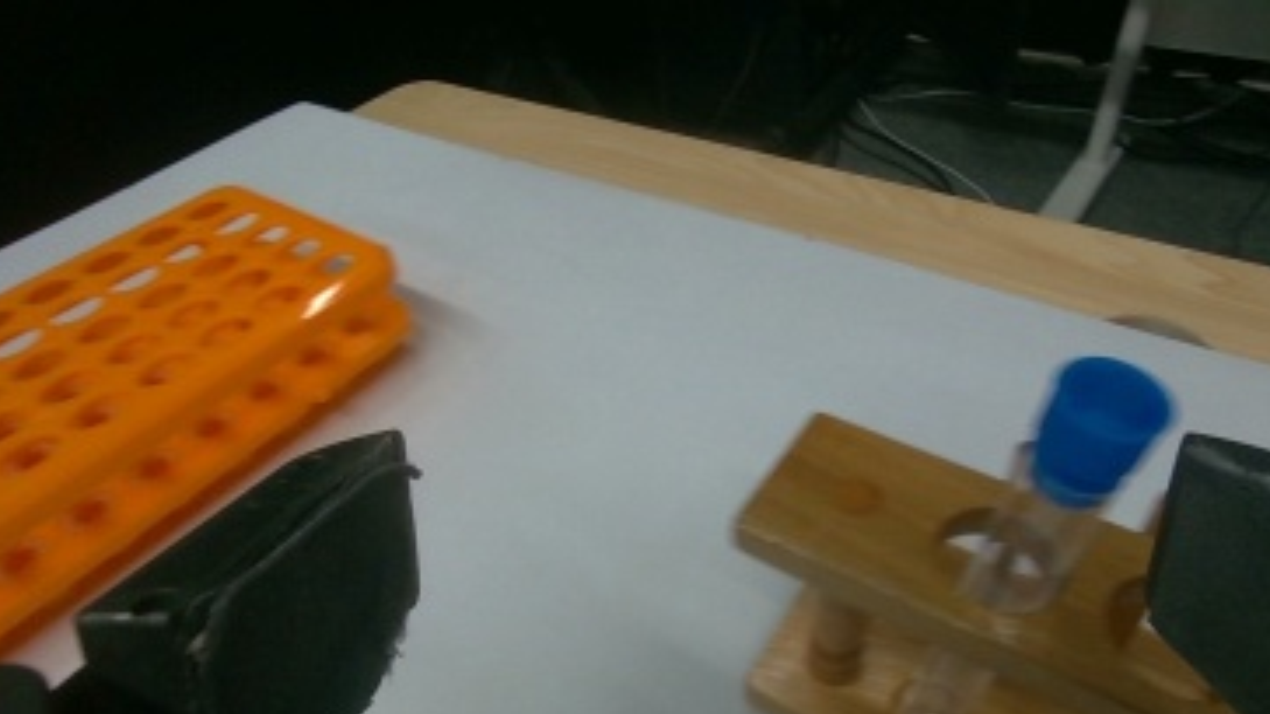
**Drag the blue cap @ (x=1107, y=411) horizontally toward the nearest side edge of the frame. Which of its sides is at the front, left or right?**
right

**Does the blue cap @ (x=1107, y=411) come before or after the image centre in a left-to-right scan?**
after

